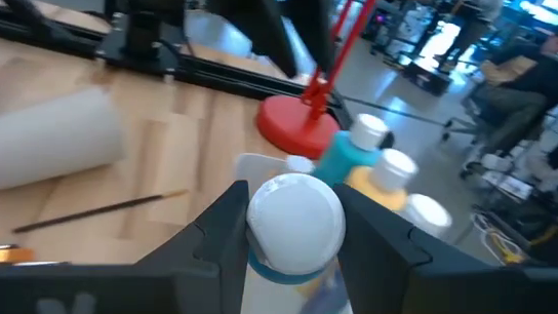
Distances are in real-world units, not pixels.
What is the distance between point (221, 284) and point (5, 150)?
30.6 centimetres

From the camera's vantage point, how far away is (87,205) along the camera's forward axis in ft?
1.05

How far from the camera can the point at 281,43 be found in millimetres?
225

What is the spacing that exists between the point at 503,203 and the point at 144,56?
2.52 metres

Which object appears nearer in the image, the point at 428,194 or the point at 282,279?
the point at 282,279

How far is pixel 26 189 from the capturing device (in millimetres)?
309

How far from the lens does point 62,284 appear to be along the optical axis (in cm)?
3.4

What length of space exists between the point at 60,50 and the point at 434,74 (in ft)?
13.55

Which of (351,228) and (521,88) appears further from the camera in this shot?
(521,88)

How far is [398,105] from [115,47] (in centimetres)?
326.8

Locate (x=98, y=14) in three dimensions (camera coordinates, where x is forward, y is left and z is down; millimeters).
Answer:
(649, 364, -287)

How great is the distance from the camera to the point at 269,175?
347 millimetres

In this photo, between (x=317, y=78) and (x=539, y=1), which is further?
(x=539, y=1)

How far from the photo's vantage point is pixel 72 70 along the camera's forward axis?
48.3cm

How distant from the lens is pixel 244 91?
1.966ft

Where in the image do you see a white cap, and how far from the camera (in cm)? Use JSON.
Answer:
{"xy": [294, 218], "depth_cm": 8.7}

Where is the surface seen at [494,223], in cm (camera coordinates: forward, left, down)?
(218.4, -139.0, 42.5)

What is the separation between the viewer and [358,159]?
0.951 feet
